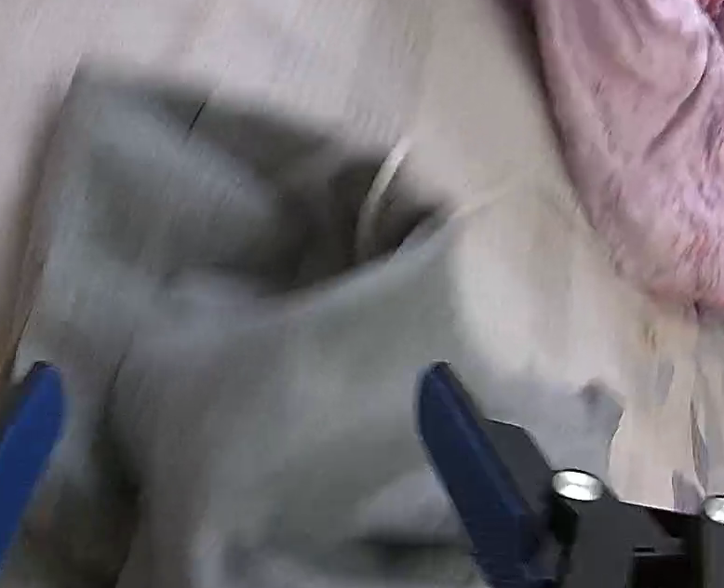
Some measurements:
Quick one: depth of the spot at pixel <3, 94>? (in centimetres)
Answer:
18.7 centimetres
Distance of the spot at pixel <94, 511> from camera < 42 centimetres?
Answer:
yep
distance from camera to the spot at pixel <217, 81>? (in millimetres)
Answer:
262 millimetres
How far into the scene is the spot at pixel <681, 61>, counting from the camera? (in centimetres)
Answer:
55.0 centimetres
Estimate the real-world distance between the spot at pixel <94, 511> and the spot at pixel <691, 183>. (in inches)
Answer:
25.8 inches
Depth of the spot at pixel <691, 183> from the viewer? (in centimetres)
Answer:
57.8 centimetres
